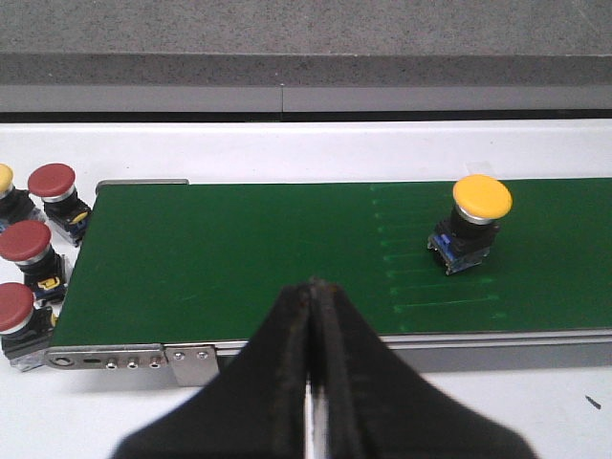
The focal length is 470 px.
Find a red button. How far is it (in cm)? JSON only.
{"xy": [50, 181], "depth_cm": 40.1}
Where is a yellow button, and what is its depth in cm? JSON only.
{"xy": [481, 195], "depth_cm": 32.2}
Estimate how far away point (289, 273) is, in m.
0.36
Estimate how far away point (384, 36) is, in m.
0.53
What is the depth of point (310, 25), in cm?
54.2
